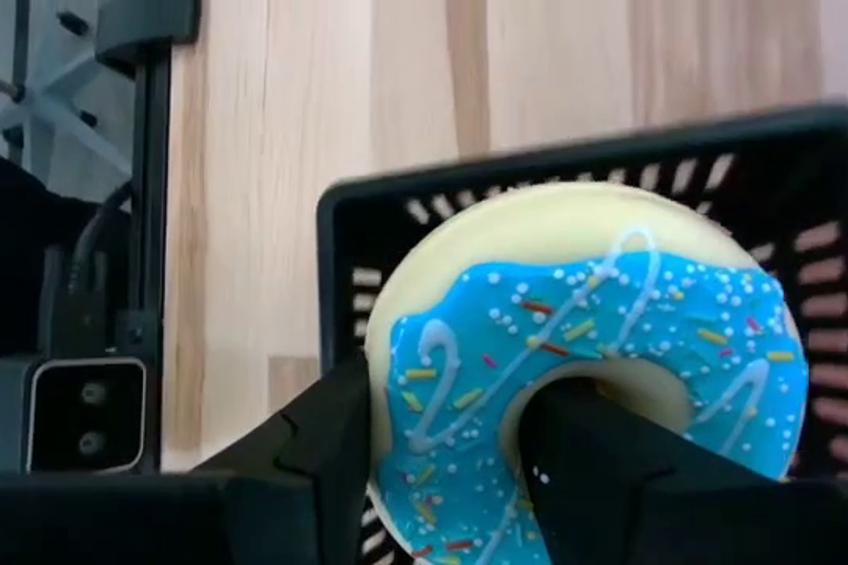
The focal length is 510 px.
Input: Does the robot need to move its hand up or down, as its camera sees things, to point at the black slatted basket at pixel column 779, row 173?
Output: Up.
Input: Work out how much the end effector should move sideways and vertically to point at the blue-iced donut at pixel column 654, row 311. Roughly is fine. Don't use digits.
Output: Right three centimetres, up two centimetres.
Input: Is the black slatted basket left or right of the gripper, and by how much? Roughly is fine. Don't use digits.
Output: Right seven centimetres.
